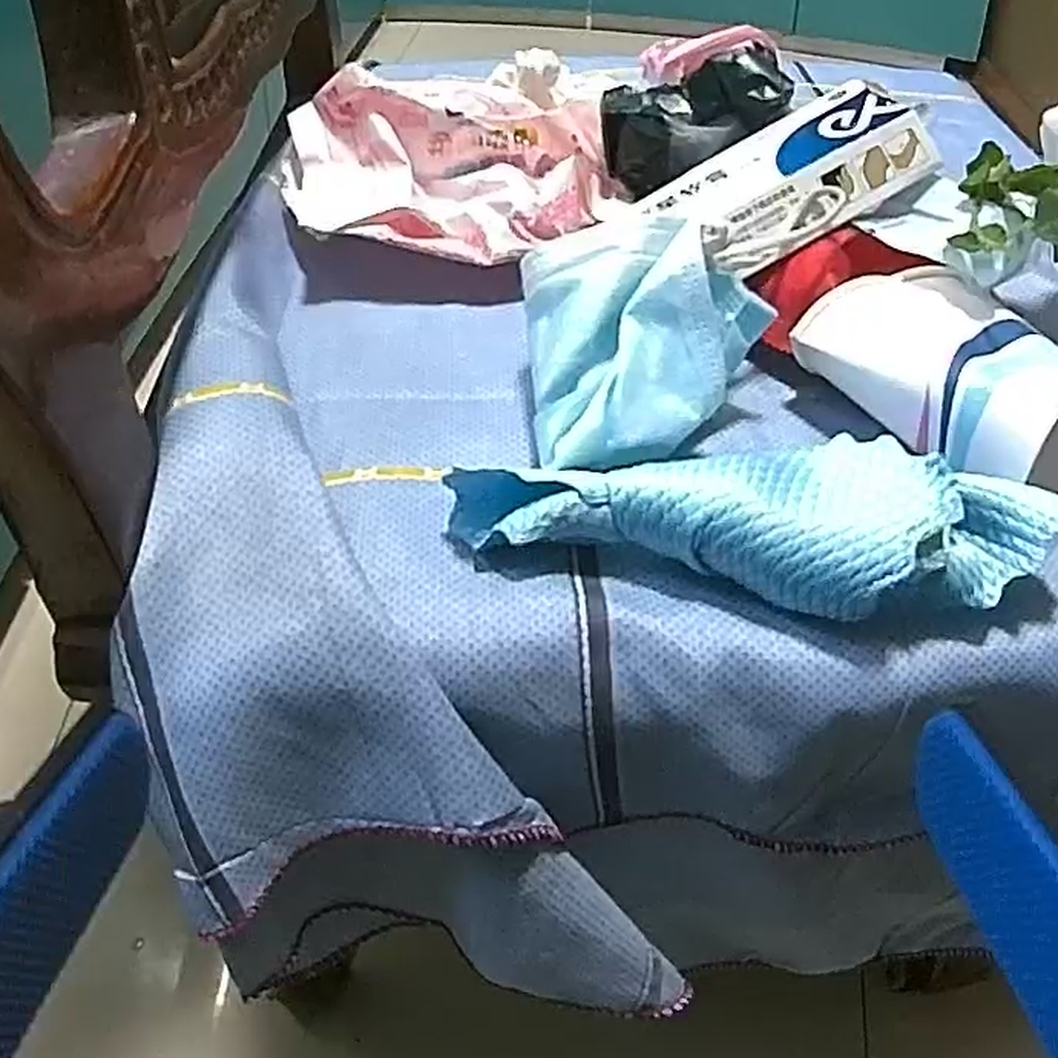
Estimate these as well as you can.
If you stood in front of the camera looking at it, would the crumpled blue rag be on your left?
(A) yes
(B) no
A
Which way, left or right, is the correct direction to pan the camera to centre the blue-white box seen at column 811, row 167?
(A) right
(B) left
A
